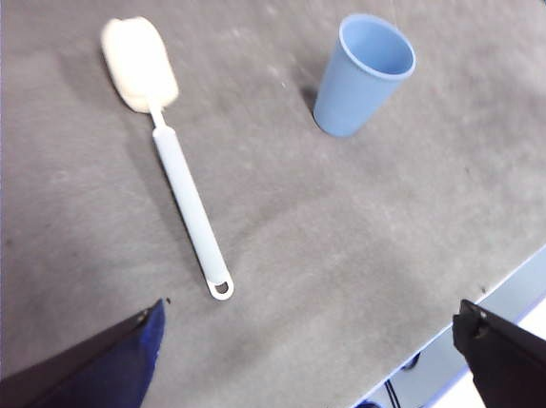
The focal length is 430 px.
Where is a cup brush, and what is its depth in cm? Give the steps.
Pixel: (180, 186)
Edge pixels: (123, 20), (220, 299)
Span in pixels = sqrt((220 - 123)^2 + (299 - 20)^2) = 295 px
Actual span: about 26.8 cm
Distance = focal length * actual span / span in pixels = 430 * 26.8 / 295 = 39.1 cm
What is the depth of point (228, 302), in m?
0.361
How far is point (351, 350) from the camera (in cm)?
37.9
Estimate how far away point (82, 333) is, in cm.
31.3
